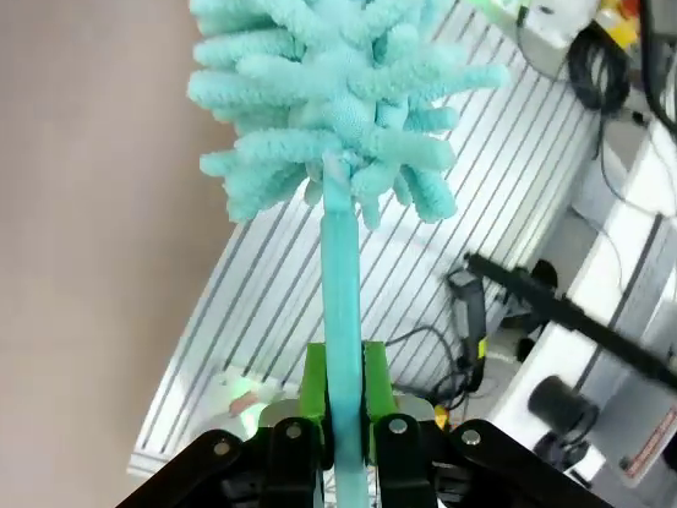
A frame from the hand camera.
Need to know how much deeper the ribbed metal plate @ 495,197 is than the spot at pixel 327,80. Measure in cm. 54.3 cm
Guess how far the spot at pixel 315,288 is from the lens. Measure in cm. 58.0 cm
What depth does the camera see the spot at pixel 489,39 at? Measure in cm. 54.7 cm
The spot at pixel 140,296 and the spot at pixel 622,239: which one is nearer to the camera? the spot at pixel 140,296
From this vantage point, how far off is the spot at pixel 658,261? Measure in cm. 68.2 cm
